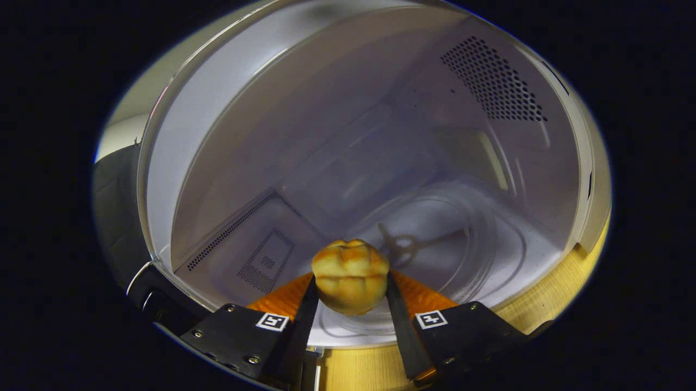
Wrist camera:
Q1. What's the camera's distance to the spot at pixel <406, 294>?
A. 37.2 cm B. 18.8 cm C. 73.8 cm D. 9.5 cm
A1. D

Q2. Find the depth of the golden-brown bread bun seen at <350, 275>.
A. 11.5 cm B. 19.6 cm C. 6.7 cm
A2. A

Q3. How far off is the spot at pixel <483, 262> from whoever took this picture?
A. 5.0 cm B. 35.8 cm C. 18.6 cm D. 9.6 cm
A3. D

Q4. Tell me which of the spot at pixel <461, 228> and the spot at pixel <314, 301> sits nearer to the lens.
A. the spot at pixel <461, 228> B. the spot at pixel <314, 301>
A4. B

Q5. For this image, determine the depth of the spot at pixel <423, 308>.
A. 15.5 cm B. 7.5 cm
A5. B

